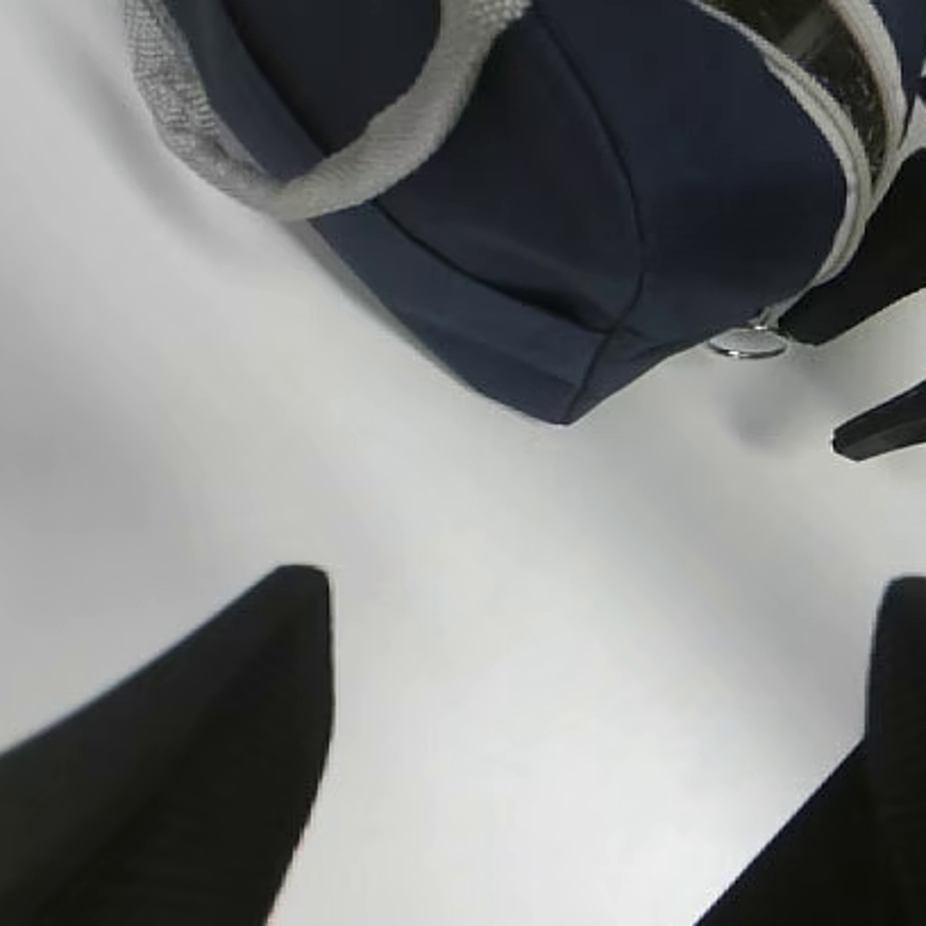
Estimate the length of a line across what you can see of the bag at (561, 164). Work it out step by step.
Actual size ≈ 18.2 cm
Endpoints: (189, 164), (897, 164)
Size in pixels = 897 − 189 = 708 px
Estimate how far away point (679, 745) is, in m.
0.359
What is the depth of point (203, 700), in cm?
8.6
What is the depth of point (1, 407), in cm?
35.5
